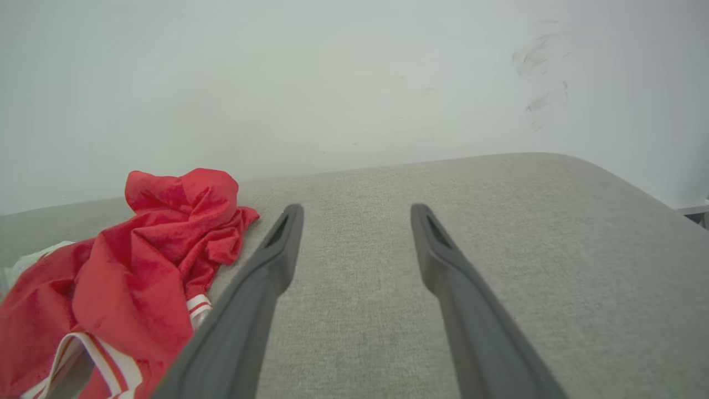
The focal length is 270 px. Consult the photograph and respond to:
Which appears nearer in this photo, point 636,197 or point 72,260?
point 72,260

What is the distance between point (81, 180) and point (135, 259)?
0.66 metres

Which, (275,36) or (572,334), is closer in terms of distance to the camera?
(572,334)

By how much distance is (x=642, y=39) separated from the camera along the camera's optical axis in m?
0.46

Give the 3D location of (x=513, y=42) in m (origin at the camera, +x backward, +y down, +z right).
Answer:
(-0.477, -0.280, 0.296)

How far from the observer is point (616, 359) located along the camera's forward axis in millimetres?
150

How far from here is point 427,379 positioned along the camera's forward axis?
153mm

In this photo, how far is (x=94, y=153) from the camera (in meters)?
0.60

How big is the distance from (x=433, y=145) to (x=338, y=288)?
451 mm

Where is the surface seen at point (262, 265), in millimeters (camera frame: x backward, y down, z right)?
(-78, 20, -26)

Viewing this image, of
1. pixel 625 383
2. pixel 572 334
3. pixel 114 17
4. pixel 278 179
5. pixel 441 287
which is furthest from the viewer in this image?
pixel 114 17

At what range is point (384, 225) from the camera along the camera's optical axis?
273mm

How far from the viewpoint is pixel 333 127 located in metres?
0.56

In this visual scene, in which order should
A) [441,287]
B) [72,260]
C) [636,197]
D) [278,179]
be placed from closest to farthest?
[441,287] → [72,260] → [636,197] → [278,179]

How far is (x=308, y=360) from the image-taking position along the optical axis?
16.9cm

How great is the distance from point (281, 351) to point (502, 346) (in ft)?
0.51

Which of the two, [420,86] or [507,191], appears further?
[420,86]

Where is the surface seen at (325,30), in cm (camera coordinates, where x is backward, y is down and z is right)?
(-47.5, -29.6, -4.6)

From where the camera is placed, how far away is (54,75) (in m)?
0.52

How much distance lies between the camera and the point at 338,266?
23.2 centimetres

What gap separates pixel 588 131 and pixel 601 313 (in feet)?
1.82

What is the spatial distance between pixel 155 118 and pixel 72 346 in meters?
0.53

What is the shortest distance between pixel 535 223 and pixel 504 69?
1.234ft
